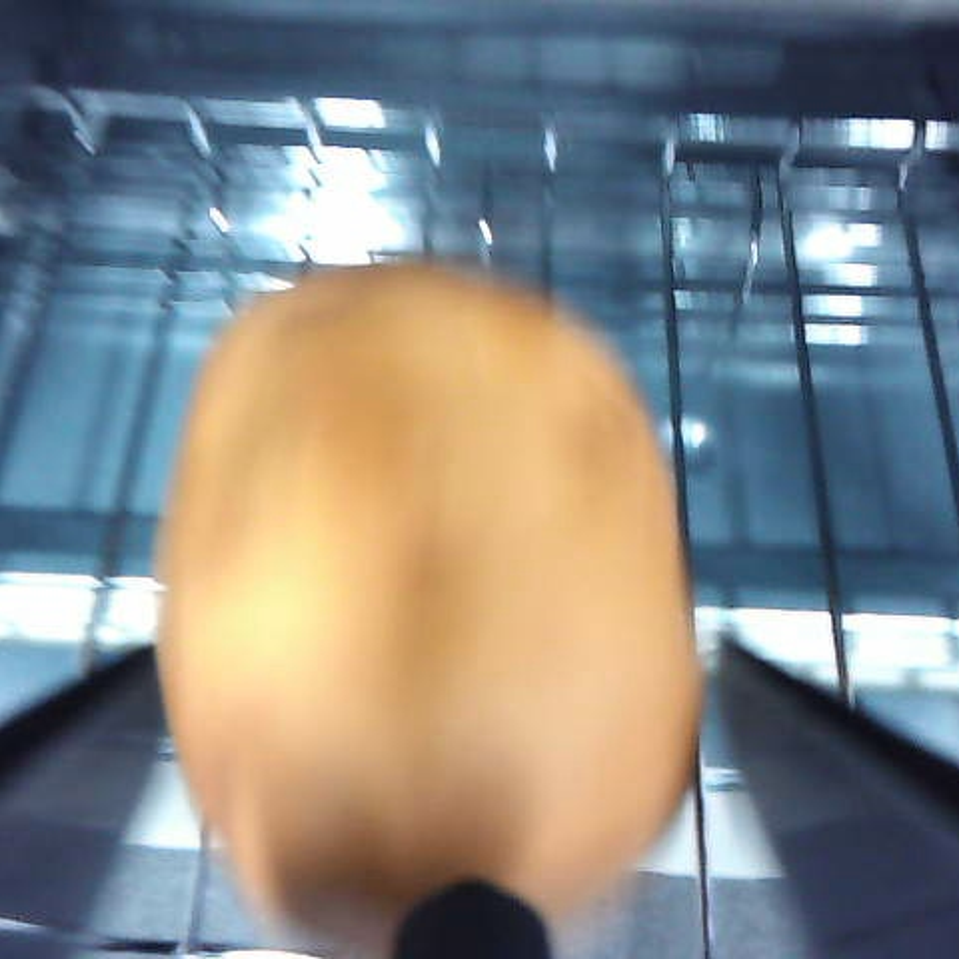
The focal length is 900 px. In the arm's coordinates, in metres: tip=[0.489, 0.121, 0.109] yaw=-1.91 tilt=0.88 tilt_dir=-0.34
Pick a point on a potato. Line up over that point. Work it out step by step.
Potato: pixel (430, 602)
Going straight down, the gripper lands at: (460, 650)
Offset right in the picture ≈ -0.003 m
Offset up in the picture ≈ -0.013 m, ignoring height (the point only appears above the landing spot because of the viewpoint)
Picture right, in the arm's axes = (cos(yaw), sin(yaw)) = (cos(-1.91), sin(-1.91)) = (-0.333, -0.943)
Picture up, in the arm's axes = (-sin(yaw), cos(yaw)) = (0.943, -0.333)
Move = offset right × picture right + offset up × picture up = -0.003 × (-0.333, -0.943) + (-0.013) × (0.943, -0.333) = (-0.011, 0.007) m
Goal = tip + move = (0.489, 0.121) + (-0.011, 0.007) = (0.478, 0.128) m
Distance to move = √((-0.011)² + 0.007²) = 0.013 m
Lined up before moving (within 0.02 m)? 0.013 < 0.02, so yes
